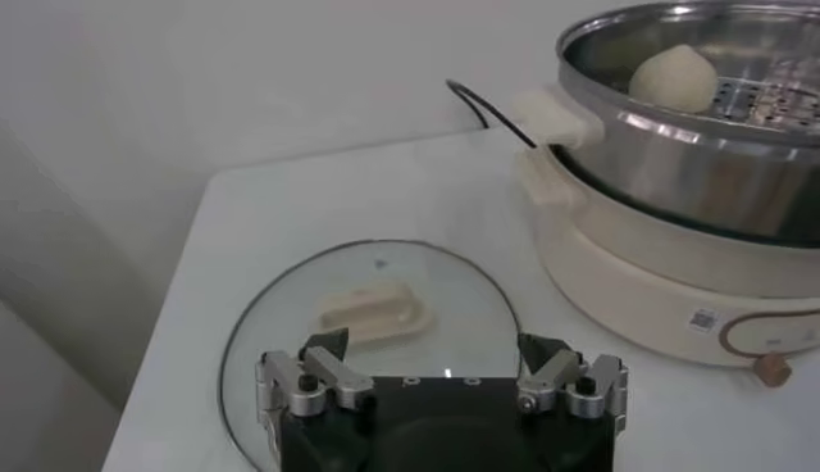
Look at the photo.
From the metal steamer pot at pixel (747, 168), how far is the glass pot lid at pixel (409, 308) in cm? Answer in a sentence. The distance is about 26.0 cm.
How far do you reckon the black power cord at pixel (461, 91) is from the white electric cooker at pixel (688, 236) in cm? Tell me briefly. About 43.1 cm, straight-line.
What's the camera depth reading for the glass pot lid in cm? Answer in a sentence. Its depth is about 37.7 cm.
